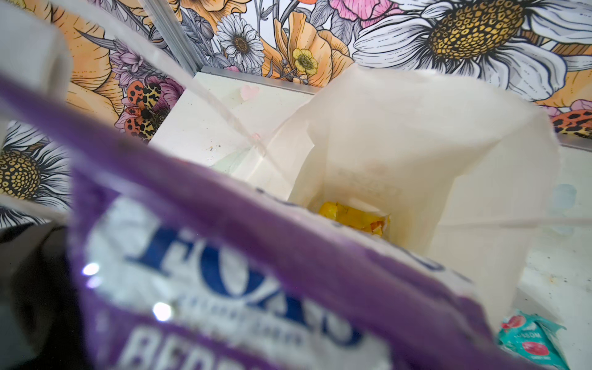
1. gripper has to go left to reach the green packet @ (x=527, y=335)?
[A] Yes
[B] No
B
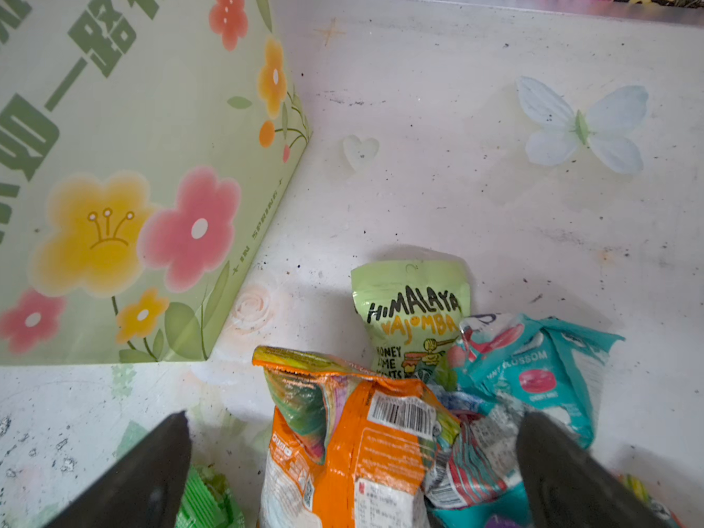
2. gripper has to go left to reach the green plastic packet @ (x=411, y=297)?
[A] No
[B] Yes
A
